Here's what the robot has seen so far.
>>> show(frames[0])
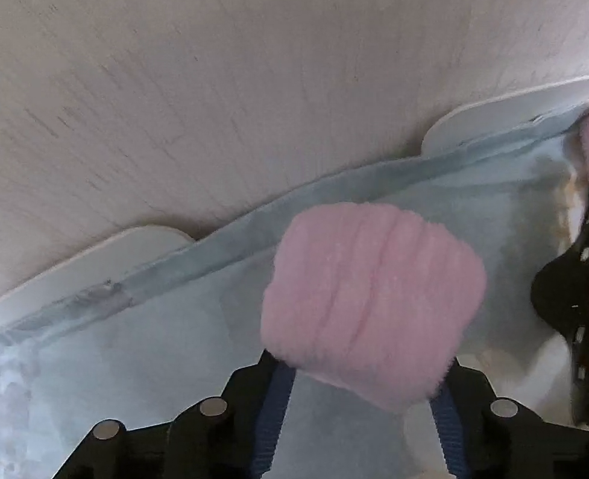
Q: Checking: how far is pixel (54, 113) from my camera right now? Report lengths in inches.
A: 3.5 inches.
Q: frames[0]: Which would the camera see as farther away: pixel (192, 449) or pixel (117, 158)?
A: Pixel (117, 158).
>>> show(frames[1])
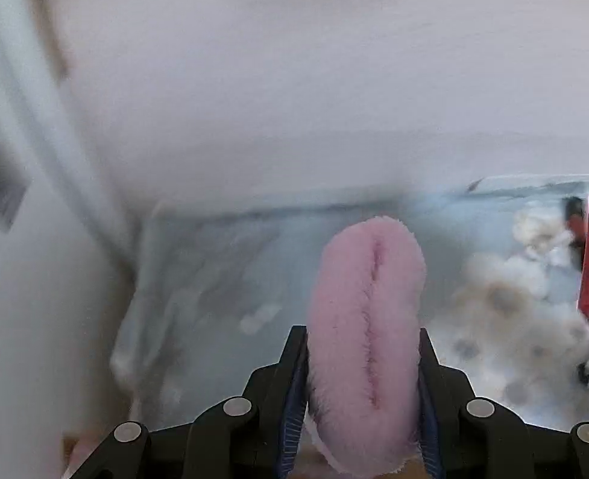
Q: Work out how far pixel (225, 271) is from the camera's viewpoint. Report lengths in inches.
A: 13.1 inches.
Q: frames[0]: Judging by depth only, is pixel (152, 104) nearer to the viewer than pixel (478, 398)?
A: No.
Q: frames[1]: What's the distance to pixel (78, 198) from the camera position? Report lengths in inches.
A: 12.9 inches.
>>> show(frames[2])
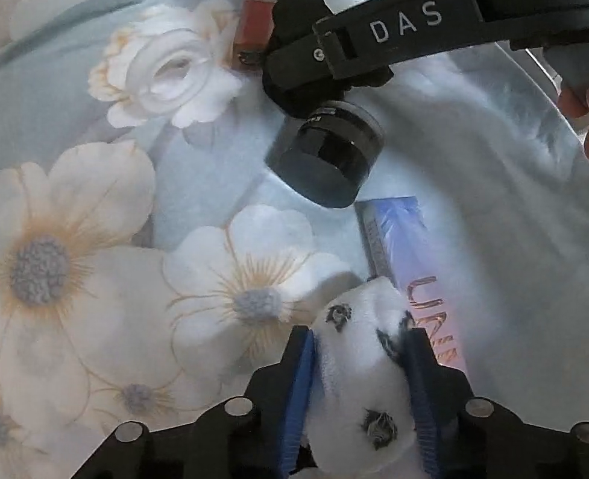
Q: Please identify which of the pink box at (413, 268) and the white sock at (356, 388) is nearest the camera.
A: The white sock.
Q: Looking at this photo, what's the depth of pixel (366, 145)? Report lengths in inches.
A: 5.7 inches.
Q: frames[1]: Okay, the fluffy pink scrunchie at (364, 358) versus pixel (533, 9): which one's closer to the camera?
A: The fluffy pink scrunchie at (364, 358).
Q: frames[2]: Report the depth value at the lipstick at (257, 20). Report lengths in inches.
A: 6.8 inches.
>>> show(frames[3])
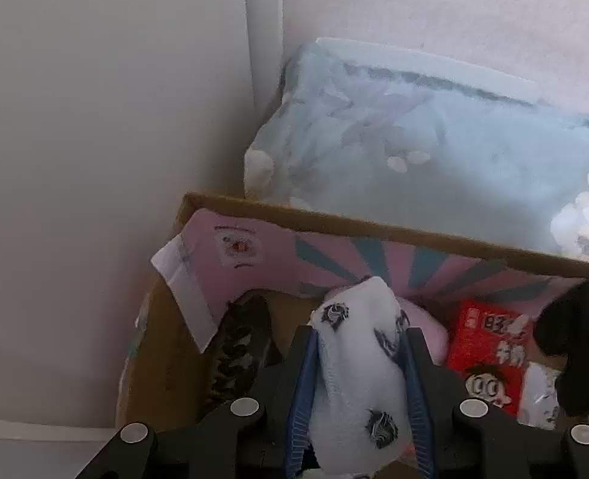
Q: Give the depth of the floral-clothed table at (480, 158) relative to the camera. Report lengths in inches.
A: 11.0 inches.
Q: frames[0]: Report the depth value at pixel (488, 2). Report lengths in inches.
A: 3.8 inches.
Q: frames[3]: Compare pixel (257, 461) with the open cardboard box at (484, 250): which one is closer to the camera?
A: Pixel (257, 461).
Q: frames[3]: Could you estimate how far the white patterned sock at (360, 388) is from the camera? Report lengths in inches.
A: 3.9 inches.
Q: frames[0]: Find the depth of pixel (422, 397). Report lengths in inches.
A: 3.4 inches.
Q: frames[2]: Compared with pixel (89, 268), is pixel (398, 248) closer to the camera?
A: No.
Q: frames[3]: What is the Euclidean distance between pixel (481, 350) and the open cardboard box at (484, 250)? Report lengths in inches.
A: 2.8 inches.
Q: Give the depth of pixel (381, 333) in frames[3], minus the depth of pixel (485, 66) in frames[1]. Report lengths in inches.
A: -7.5 inches.
